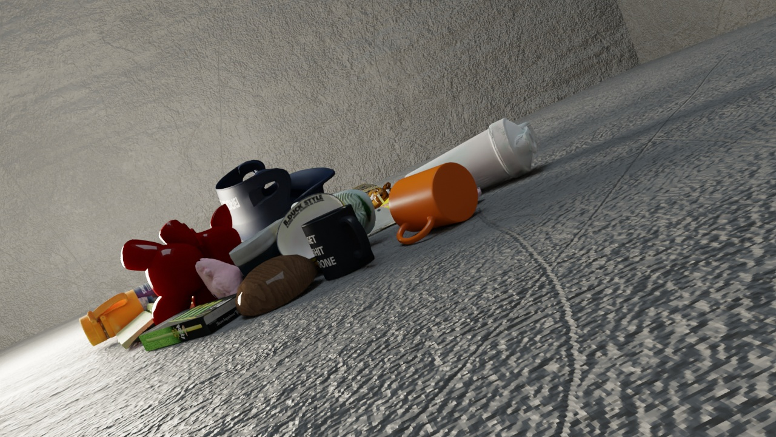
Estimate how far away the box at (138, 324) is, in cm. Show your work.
Opposite edges: (117, 340), (157, 302)
Actual size parallel to the image plane ~ 9.7 cm
Apparent size = sqrt((157 - 117)**2 + (340 - 302)**2) = 55 px
Focal length ~ 560 px
Depth = focal length * actual size / apparent size = 560 * 9.7 / 55 = 98.8 cm
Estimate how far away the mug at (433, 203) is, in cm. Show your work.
Opposite edges: (391, 216), (474, 180)
Actual size parallel to the image plane ~ 11.9 cm
Apparent size = sqrt((474 - 391)**2 + (216 - 180)**2) = 90 px
Depth = focal length * actual size / apparent size = 560 * 11.9 / 90 = 74.0 cm
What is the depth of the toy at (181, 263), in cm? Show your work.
Opposite edges: (122, 264), (231, 217)
Actual size parallel to the image plane ~ 19.5 cm
Apparent size = sqrt((231 - 122)**2 + (264 - 217)**2) = 119 px
Depth = focal length * actual size / apparent size = 560 * 19.5 / 119 = 91.8 cm
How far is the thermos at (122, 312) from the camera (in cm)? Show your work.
Opposite edges: (87, 339), (157, 296)
Actual size parallel to the image plane ~ 16.1 cm
Apparent size = sqrt((157 - 87)**2 + (339 - 296)**2) = 82 px
Depth = focal length * actual size / apparent size = 560 * 16.1 / 82 = 110.0 cm
